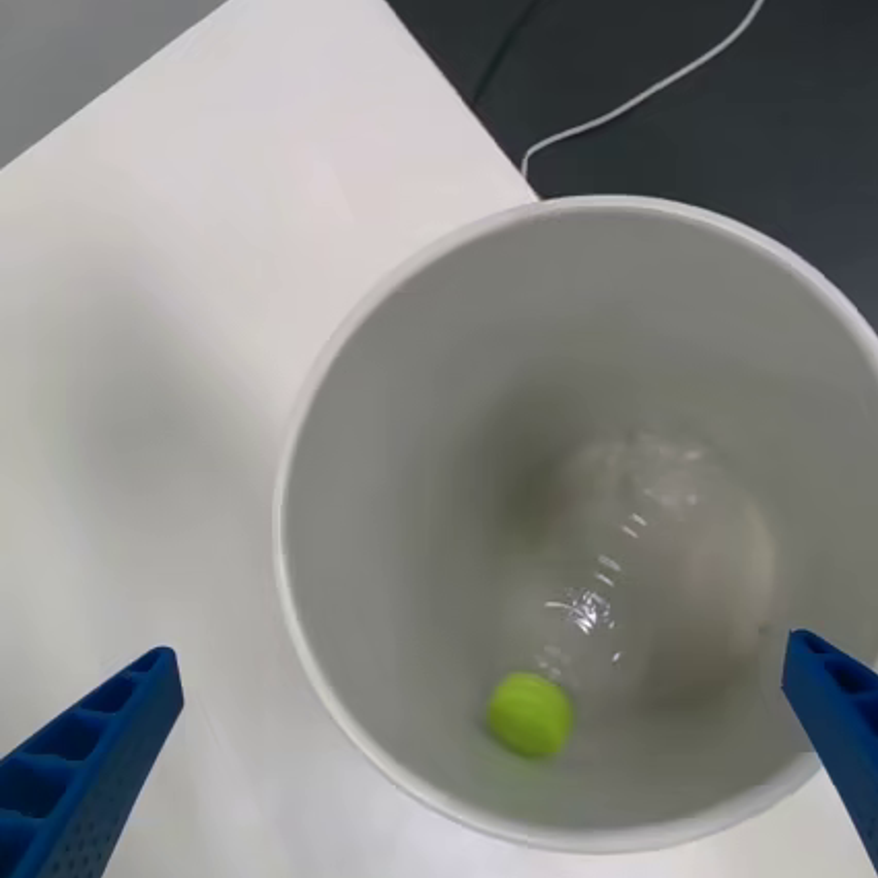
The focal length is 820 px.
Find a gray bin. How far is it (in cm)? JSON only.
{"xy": [413, 382], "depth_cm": 33.5}
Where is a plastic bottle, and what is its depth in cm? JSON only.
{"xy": [619, 555], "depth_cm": 46.4}
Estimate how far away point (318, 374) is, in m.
0.293
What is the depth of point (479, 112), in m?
1.516
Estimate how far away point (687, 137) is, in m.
1.389
